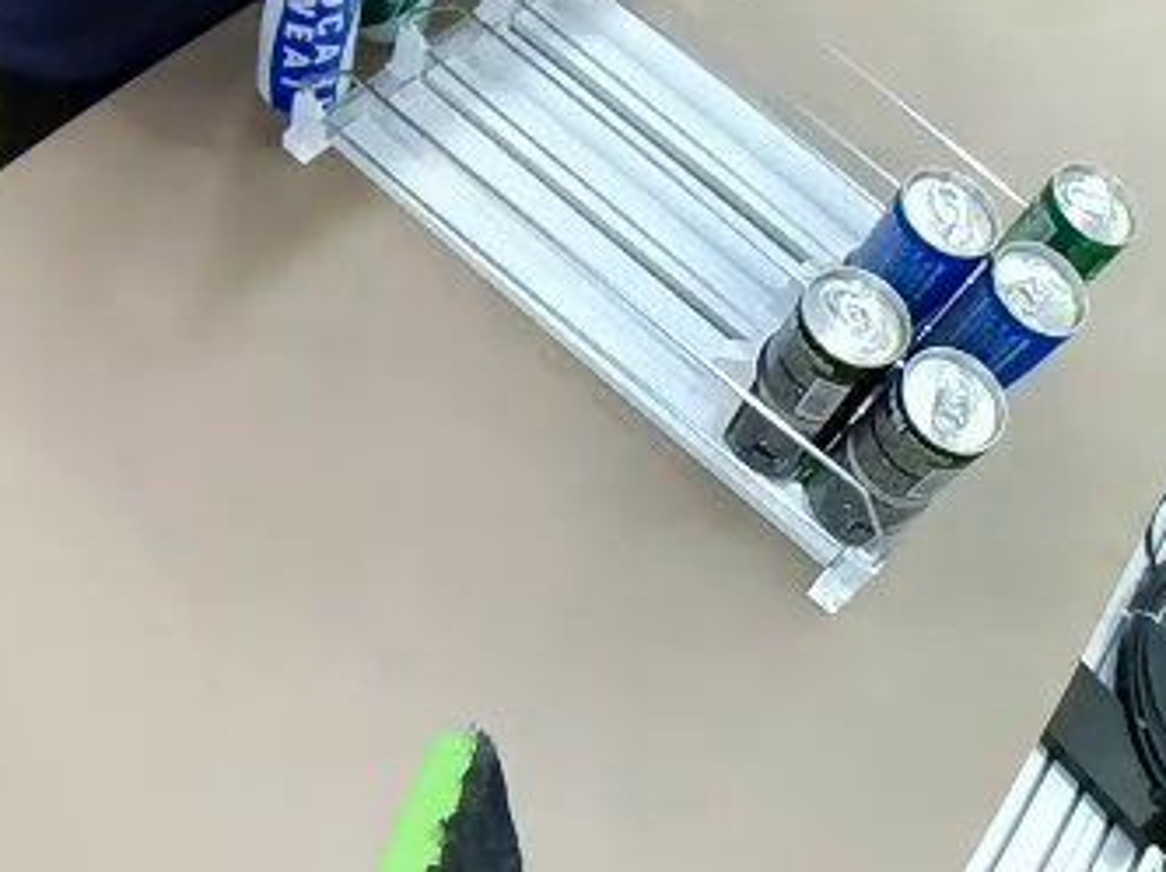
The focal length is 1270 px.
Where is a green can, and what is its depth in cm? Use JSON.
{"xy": [1083, 215], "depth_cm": 61.4}
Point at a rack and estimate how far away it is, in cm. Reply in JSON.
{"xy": [656, 194], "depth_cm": 70.4}
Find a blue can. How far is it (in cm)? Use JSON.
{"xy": [313, 1], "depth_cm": 58.7}
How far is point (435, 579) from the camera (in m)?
0.56
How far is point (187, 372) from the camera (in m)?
0.56
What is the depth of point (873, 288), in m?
0.57
